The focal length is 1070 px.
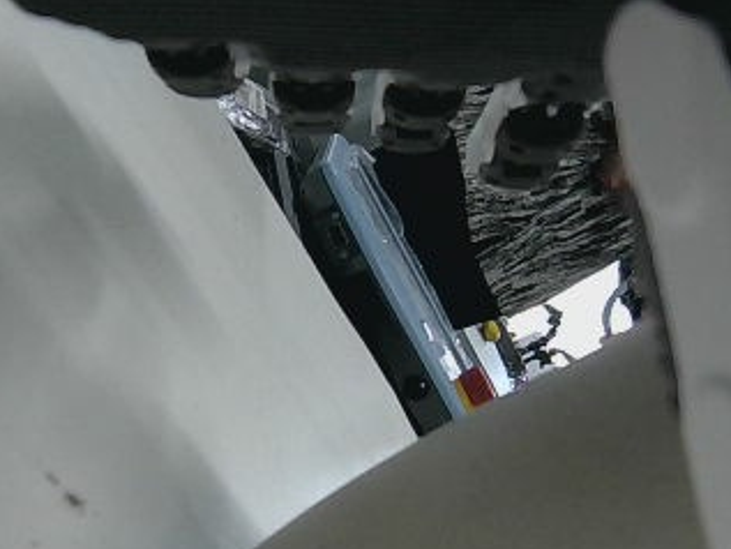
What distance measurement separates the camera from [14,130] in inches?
9.35

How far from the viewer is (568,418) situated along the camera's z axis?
0.177 metres

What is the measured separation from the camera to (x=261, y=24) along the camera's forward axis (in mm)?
87

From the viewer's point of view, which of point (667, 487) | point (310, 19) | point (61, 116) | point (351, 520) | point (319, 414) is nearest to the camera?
point (310, 19)

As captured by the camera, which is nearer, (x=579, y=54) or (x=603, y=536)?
(x=579, y=54)

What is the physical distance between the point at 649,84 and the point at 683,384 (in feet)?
0.078

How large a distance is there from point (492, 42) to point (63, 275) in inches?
6.22

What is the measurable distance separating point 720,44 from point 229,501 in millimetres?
199

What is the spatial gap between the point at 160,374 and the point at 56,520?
0.260ft

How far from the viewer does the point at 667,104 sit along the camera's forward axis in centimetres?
8.1

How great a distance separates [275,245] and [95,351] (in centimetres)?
22.9

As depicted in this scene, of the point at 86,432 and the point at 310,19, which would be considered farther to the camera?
the point at 86,432

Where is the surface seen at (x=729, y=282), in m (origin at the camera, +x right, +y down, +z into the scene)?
(0.027, 0.001, 0.081)

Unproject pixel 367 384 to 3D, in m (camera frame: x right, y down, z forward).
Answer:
(0.001, 0.052, 0.504)

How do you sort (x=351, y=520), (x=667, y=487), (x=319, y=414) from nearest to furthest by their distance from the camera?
(x=667, y=487) < (x=351, y=520) < (x=319, y=414)

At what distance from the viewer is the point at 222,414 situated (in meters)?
0.280

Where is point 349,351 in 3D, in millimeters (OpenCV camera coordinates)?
(-8, 36, 497)

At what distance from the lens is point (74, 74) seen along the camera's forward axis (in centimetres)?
29.9

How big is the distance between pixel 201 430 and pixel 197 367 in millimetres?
24

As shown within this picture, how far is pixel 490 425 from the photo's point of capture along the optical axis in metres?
0.188

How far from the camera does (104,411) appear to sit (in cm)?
21.2

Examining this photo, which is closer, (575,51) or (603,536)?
(575,51)

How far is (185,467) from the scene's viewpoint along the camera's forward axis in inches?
9.42
